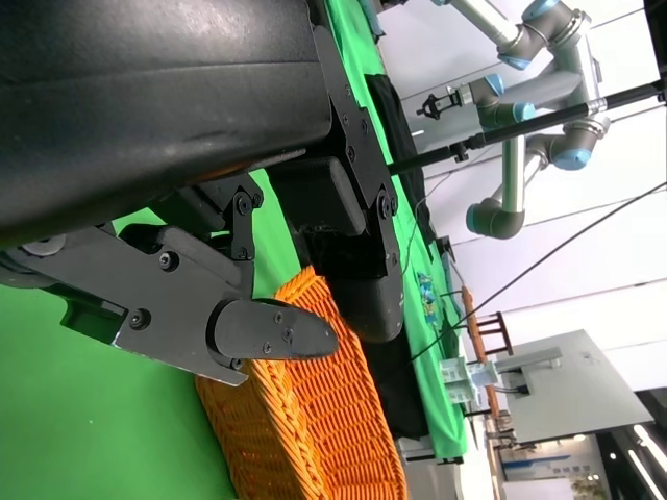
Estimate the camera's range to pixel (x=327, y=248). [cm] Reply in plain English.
Around 13.4 centimeters.
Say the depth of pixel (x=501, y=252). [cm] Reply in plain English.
About 197.7 centimeters from the camera.
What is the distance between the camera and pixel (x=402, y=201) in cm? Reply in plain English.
Approximately 97.8 centimeters.
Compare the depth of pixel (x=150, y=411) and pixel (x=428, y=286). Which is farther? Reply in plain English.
Looks like pixel (x=428, y=286).
